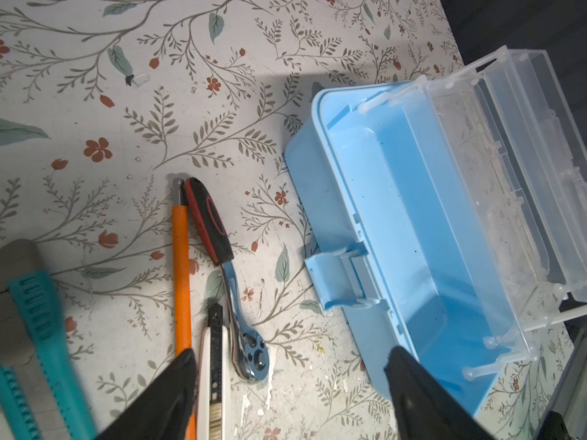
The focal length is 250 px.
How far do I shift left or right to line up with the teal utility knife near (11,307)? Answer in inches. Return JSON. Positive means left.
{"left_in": 5.8}
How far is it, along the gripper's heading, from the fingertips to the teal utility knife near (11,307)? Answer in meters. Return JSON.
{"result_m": 0.038}
